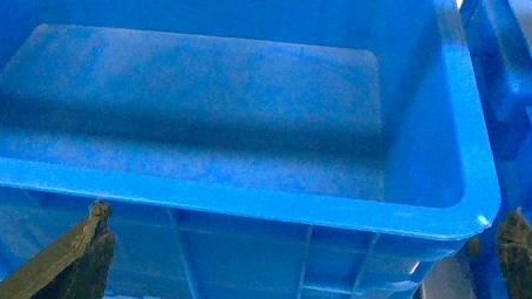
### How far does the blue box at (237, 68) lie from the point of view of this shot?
50.0 cm

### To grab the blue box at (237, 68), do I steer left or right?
Left

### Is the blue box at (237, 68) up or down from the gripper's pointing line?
Down

